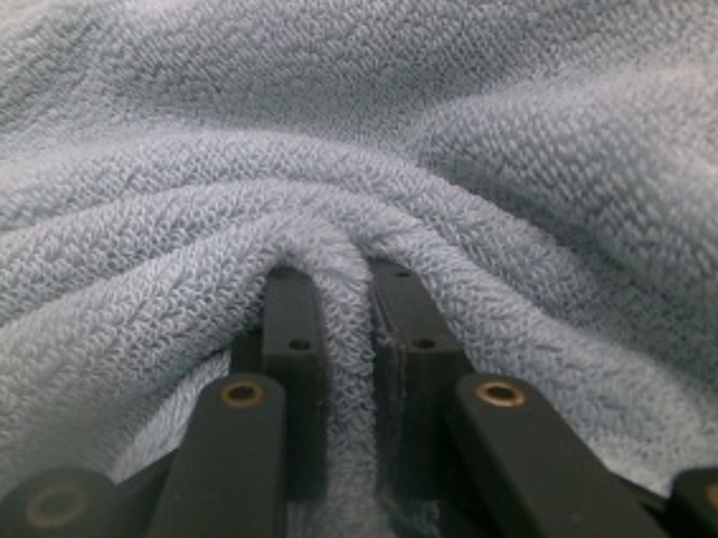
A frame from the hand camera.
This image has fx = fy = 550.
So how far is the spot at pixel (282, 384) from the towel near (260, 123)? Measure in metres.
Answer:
0.094 meters
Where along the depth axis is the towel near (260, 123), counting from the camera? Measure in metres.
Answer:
0.152 meters
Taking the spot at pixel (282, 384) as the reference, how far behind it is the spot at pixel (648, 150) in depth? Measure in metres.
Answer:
0.038 meters
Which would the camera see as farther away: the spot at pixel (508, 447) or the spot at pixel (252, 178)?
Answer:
the spot at pixel (252, 178)
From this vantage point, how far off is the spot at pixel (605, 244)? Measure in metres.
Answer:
0.125 meters
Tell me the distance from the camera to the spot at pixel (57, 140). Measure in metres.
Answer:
0.141 meters
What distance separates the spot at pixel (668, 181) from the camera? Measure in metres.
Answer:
0.113 meters
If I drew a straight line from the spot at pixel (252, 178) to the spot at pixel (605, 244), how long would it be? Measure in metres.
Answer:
0.080 meters
